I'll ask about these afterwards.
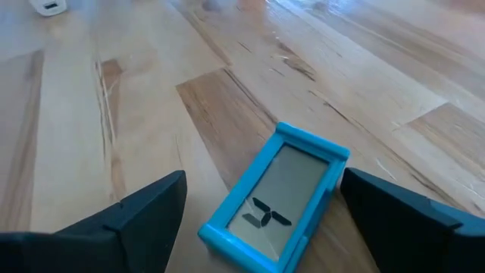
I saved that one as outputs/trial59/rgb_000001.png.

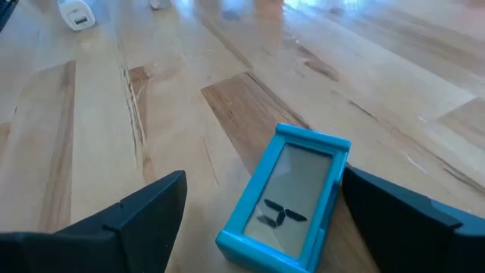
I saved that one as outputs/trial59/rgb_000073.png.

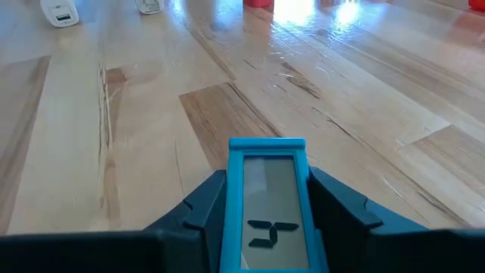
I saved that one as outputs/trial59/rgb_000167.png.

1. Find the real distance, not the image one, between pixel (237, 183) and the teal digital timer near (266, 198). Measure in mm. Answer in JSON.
{"result_mm": 13}
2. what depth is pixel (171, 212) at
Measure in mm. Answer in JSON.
{"result_mm": 68}
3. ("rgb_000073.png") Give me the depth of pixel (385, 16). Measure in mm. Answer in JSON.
{"result_mm": 181}
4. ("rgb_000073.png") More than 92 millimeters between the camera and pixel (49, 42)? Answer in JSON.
{"result": true}
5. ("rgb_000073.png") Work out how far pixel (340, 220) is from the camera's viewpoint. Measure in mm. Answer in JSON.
{"result_mm": 98}
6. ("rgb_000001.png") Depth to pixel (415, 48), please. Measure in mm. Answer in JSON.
{"result_mm": 148}
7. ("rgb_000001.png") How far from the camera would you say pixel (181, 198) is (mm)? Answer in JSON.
{"result_mm": 98}
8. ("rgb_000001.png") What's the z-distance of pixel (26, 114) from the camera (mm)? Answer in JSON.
{"result_mm": 146}
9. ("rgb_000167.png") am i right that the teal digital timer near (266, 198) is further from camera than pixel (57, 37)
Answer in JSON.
{"result": false}
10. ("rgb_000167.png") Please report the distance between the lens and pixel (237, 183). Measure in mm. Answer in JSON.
{"result_mm": 96}
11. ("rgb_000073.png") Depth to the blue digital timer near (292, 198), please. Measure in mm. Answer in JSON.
{"result_mm": 92}
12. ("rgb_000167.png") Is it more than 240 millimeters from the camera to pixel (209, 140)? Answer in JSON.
{"result": false}
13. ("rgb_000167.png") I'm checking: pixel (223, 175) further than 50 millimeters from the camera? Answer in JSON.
{"result": true}
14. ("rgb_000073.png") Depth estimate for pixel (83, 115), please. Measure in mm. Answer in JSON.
{"result_mm": 154}
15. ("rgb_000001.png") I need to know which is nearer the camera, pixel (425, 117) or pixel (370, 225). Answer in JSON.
{"result": "pixel (370, 225)"}
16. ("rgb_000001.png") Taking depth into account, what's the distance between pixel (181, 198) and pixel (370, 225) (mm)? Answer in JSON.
{"result_mm": 72}
